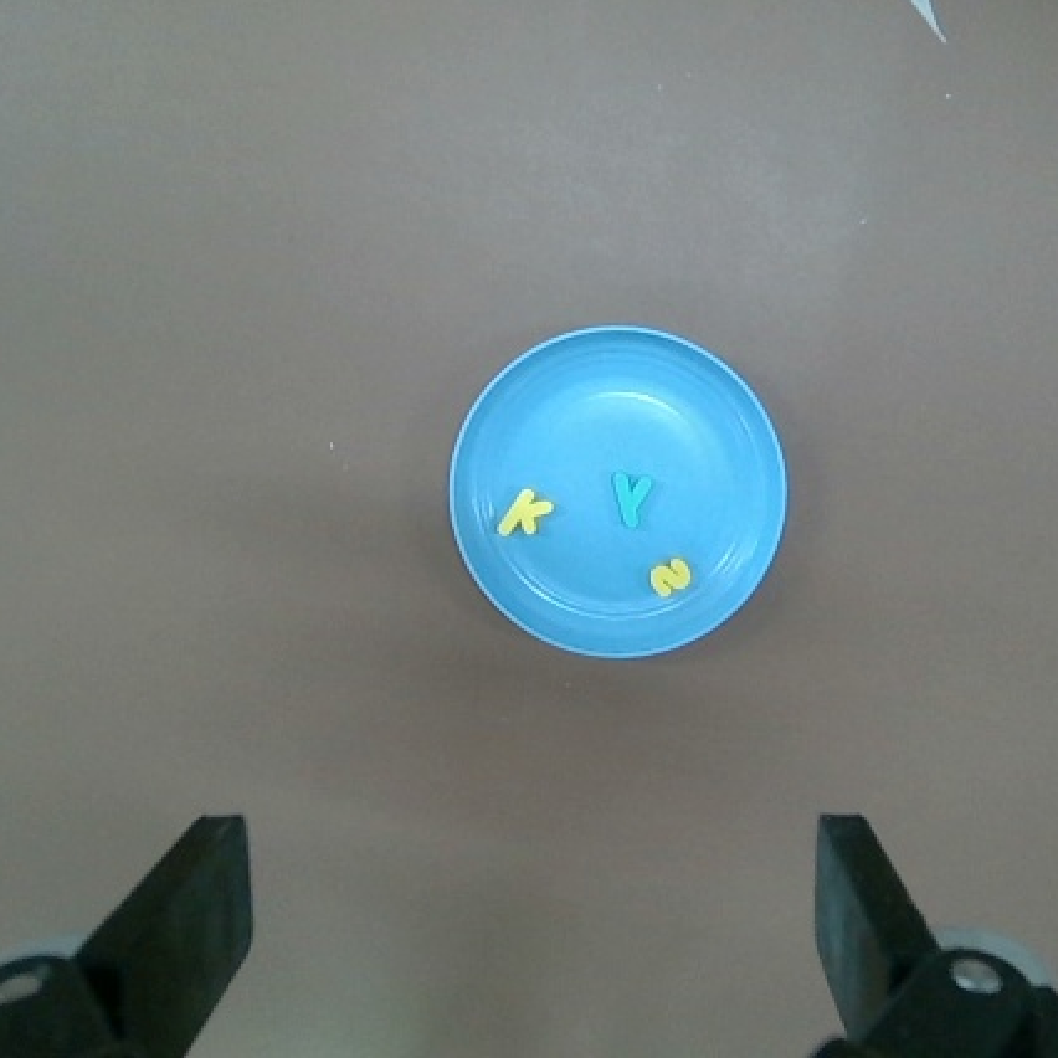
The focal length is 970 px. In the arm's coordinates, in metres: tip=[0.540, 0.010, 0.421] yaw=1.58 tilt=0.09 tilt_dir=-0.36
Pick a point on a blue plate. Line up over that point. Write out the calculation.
Blue plate: pixel (619, 473)
Going straight down, the gripper lands at: (602, 454)
Error right in the picture ≈ 0.010 m
Error up in the picture ≈ -0.012 m
Picture right, in the arm's axes = (cos(yaw), sin(yaw)) = (cos(1.58), sin(1.58)) = (-0.009, 1.000)
Picture up, in the arm's axes = (-sin(yaw), cos(yaw)) = (-1.000, -0.009)
Move = error right × picture right + error up × picture up = 0.010 × (-0.009, 1.000) + (-0.012) × (-1.000, -0.009) = (0.012, 0.010) m
Goal = tip + move = (0.540, 0.010) + (0.012, 0.010) = (0.552, 0.020) m
Length of the move = √(0.012² + 0.010²) = 0.016 m
Lined up before the move (within 0.02 m)? 0.016 < 0.02, so yes
